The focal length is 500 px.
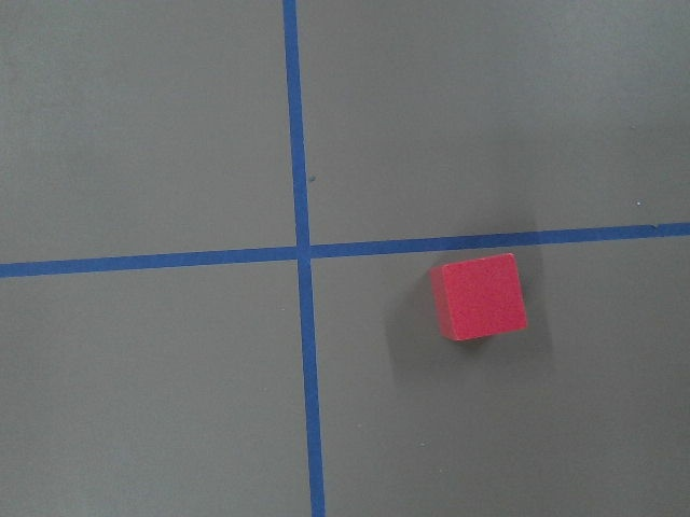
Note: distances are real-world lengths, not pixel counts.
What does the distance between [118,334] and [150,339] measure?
2.4cm

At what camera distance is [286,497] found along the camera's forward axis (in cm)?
36.6

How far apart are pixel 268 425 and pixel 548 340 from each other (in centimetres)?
21.8

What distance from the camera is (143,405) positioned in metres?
0.37

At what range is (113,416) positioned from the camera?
0.37 metres

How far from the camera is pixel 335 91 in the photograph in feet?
1.27

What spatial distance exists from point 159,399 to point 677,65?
0.47 m

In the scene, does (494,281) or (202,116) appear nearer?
(494,281)

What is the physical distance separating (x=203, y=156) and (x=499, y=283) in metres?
0.24

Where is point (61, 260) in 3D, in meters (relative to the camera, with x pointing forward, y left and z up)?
(0.375, 0.213, 0.000)

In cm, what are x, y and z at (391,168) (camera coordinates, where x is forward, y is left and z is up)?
(38.4, -3.6, 7.1)

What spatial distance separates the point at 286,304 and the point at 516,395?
185 mm

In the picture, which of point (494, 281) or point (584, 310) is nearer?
point (494, 281)

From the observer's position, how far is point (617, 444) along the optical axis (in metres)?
0.37

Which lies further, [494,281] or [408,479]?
[408,479]

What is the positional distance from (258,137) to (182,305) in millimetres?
140

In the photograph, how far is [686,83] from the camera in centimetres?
39.1

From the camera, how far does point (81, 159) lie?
1.249 ft

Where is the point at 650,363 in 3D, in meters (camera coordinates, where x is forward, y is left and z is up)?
(0.376, -0.230, -0.078)

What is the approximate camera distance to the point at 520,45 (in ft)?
1.28

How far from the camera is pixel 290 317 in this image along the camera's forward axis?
0.38m
